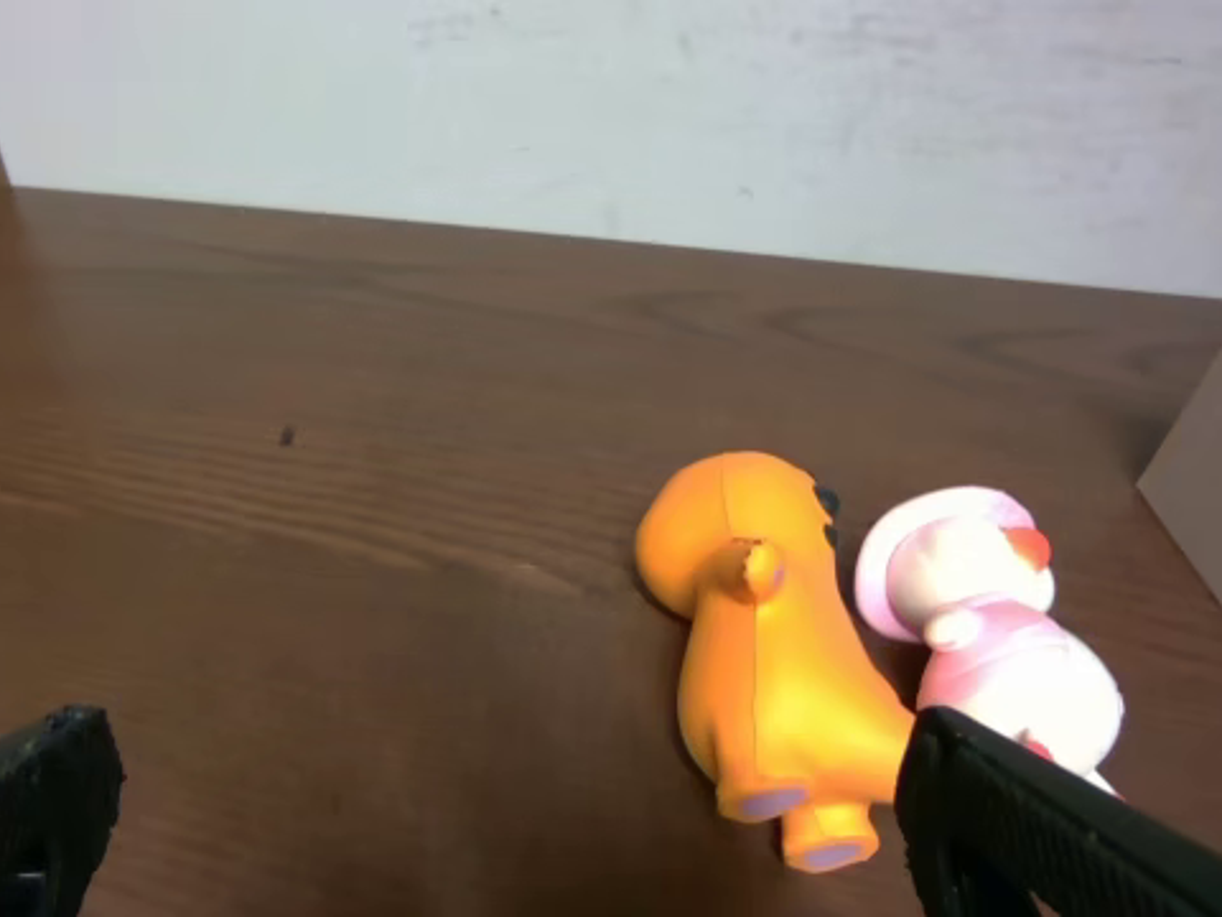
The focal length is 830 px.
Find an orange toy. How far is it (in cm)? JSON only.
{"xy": [798, 722], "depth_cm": 22.3}
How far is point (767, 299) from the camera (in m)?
0.531
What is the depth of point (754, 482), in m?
0.280
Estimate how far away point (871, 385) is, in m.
0.451
